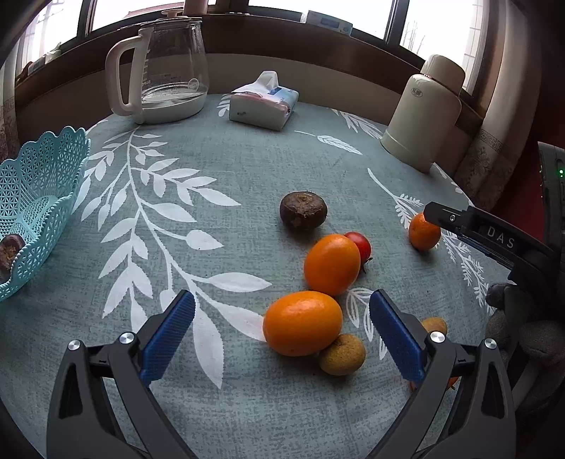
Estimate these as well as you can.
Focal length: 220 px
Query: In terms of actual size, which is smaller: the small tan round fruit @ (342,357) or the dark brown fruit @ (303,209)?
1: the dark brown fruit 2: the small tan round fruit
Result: 2
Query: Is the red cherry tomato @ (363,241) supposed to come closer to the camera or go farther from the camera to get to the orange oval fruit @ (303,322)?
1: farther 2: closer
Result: 2
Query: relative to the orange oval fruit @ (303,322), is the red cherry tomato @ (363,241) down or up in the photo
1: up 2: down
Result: 1
